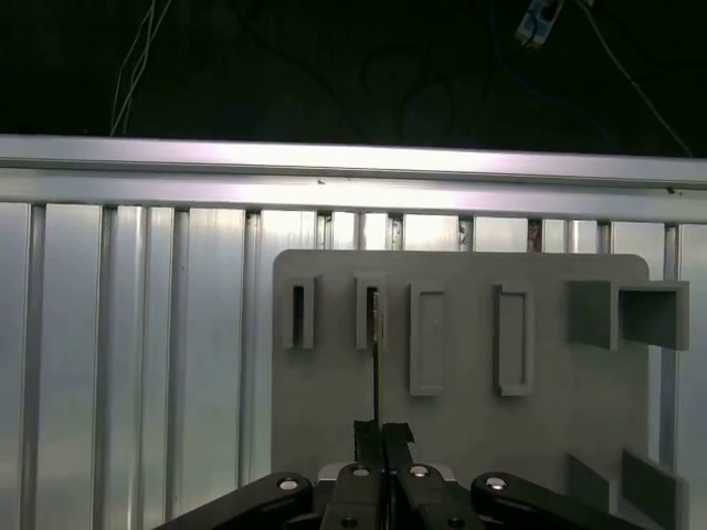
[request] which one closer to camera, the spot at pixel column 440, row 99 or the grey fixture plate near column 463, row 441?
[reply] The grey fixture plate near column 463, row 441.
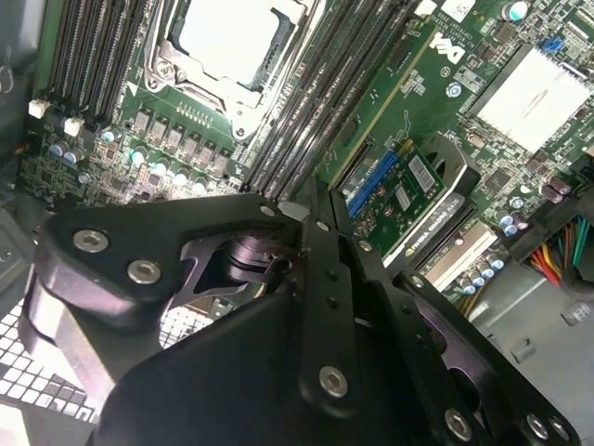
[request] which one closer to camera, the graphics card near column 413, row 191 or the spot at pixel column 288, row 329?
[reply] The spot at pixel column 288, row 329.
